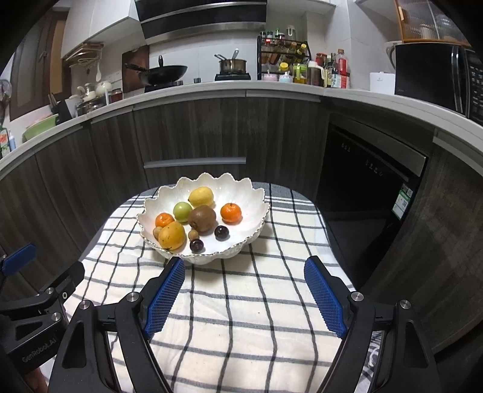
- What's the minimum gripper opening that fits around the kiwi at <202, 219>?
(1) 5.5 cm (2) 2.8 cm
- 1
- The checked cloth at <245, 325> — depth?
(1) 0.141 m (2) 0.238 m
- 2
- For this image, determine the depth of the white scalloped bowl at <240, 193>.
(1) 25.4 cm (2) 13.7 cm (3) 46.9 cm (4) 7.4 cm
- 3
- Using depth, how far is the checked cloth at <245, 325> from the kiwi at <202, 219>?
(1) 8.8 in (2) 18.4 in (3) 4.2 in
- 1
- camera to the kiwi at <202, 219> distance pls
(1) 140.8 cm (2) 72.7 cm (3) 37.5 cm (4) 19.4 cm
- 3
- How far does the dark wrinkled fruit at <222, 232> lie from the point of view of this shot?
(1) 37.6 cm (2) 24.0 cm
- 1
